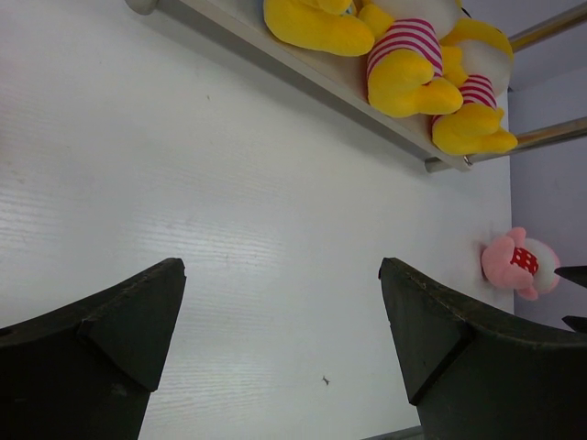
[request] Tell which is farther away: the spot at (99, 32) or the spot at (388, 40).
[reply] Probably the spot at (388, 40).
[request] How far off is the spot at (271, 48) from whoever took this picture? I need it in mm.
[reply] It's about 319mm away.
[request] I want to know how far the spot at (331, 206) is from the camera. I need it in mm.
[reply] I'd say 432mm.
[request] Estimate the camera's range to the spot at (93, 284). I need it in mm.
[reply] The camera is 264mm from the spot at (93, 284).
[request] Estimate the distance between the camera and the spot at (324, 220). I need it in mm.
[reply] That's 422mm.
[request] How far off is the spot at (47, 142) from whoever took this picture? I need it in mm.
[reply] 255mm, roughly.
